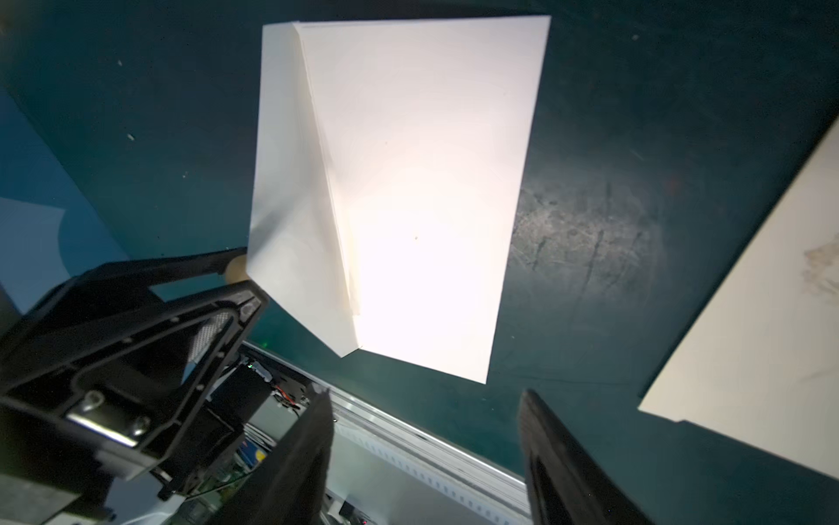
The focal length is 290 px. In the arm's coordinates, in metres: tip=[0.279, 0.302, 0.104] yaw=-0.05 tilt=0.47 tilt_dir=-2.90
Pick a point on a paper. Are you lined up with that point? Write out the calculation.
Paper: at (397, 106)
Spot straight below the gripper: (495, 252)
Offset right in the image ~ -0.058 m
Offset up in the image ~ 0.067 m
Image right, in the arm's axes = (cos(yaw), sin(yaw)) = (cos(-0.05), sin(-0.05)) = (0.999, -0.050)
Image up, in the arm's axes = (-sin(yaw), cos(yaw)) = (0.050, 0.999)
Move = offset right * image right + offset up * image up = -0.058 * (0.999, -0.050) + 0.067 * (0.050, 0.999) = (-0.055, 0.070) m
Goal = tip + move = (0.279, 0.302) + (-0.055, 0.070) = (0.224, 0.372) m
Length of the move = sqrt((-0.055)**2 + 0.070**2) = 0.089 m
Lined up (within 0.02 m)? 0.089 >= 0.02, so no
